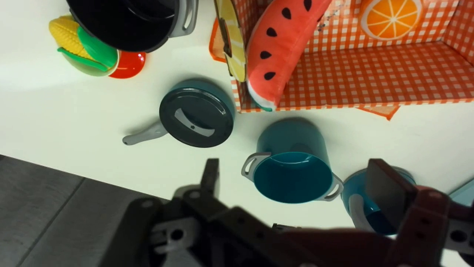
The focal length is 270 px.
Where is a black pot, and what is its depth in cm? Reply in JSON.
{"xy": [134, 24], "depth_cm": 32.1}
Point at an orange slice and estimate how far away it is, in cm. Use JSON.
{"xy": [389, 17], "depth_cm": 26.5}
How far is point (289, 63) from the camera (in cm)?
25.3
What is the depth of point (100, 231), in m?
0.860
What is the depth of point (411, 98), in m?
0.267
